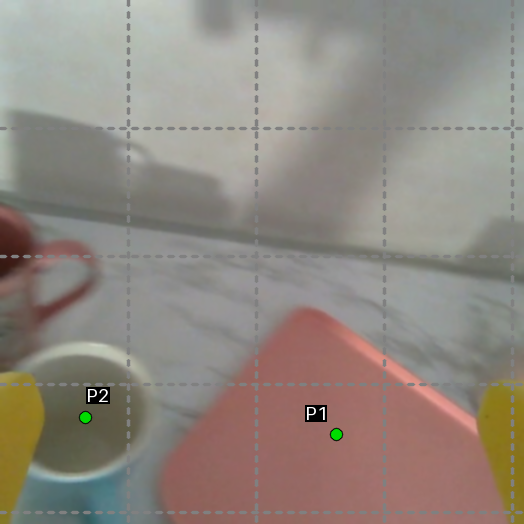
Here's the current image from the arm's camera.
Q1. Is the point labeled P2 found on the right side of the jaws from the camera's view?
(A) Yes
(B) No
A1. (B) No

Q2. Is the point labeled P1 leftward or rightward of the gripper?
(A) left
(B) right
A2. (B) right

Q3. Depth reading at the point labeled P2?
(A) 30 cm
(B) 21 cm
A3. (A) 30 cm

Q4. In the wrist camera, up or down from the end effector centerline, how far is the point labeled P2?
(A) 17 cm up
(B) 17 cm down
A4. (B) 17 cm down

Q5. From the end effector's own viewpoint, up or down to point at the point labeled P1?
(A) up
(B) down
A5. (B) down

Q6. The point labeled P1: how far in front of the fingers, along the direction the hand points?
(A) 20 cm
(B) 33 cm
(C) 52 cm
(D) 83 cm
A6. (A) 20 cm

